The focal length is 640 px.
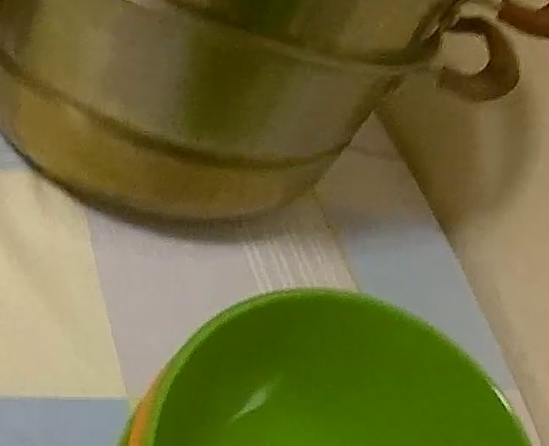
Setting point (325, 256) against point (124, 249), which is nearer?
point (124, 249)

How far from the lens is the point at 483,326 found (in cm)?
45.8

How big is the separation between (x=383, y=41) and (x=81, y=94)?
0.488 ft

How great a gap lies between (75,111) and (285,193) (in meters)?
0.131

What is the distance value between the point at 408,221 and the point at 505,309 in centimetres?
10.1

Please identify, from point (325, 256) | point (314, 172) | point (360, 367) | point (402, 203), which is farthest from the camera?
point (402, 203)

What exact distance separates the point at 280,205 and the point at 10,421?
20.2cm

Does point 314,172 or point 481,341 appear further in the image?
point 481,341

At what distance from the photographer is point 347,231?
0.448 metres

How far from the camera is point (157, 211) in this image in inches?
13.55

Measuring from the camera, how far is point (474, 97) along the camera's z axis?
35.7cm

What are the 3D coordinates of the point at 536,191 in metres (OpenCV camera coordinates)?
(0.198, -0.029, 0.449)

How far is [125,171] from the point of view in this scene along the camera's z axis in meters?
0.320

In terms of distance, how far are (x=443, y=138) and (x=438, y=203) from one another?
5.6cm

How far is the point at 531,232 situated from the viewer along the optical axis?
0.449m

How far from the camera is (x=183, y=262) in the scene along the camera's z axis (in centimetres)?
36.0

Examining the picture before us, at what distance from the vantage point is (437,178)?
1.744 feet

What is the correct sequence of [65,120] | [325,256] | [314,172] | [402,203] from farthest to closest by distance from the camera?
[402,203], [325,256], [314,172], [65,120]

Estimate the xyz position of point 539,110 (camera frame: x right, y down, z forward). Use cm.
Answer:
(20.3, -9.0, 44.9)

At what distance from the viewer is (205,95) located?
29.2 centimetres

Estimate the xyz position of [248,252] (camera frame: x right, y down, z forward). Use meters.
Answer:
(-0.016, 0.018, 0.390)

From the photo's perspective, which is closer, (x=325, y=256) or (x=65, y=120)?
(x=65, y=120)

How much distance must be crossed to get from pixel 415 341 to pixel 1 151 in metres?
0.264
